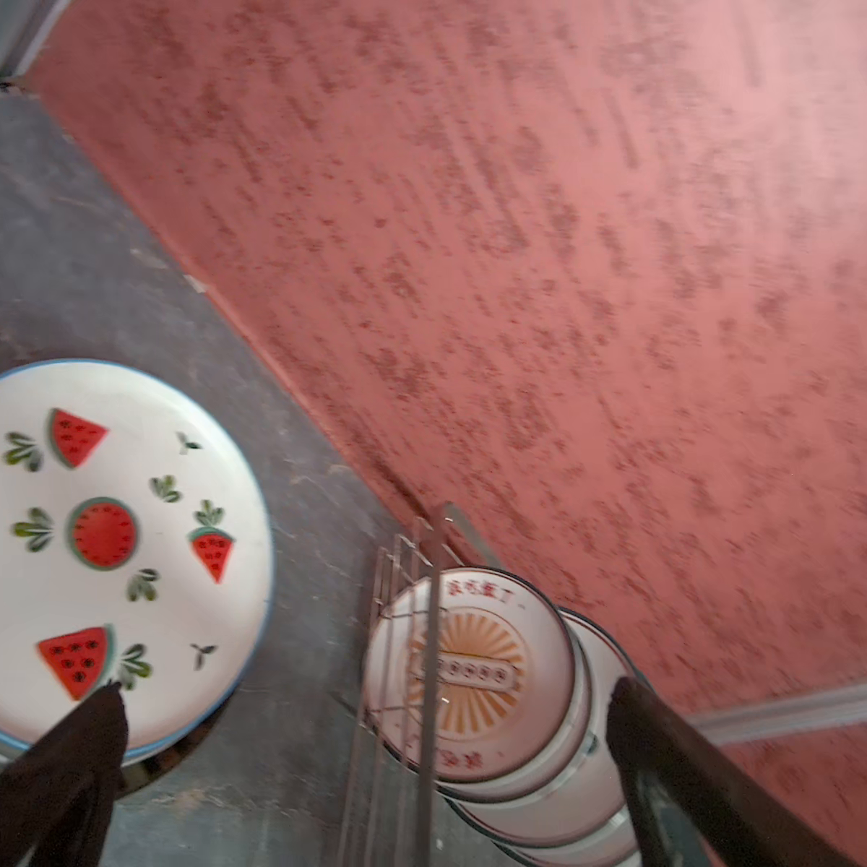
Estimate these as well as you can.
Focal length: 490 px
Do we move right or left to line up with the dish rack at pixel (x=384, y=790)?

Right.

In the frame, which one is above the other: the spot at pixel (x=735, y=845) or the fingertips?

In the frame, the fingertips are above the spot at pixel (x=735, y=845).

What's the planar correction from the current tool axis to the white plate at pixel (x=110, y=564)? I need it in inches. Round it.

6 inches to the left, 4 inches down.

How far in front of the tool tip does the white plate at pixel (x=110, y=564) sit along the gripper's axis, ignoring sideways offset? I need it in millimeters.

150 millimeters.

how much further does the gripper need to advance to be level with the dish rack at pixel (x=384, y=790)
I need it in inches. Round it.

7 inches.

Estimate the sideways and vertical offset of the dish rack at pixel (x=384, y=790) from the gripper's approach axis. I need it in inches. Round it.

1 inch to the right, 14 inches down.

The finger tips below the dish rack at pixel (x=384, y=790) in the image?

No.

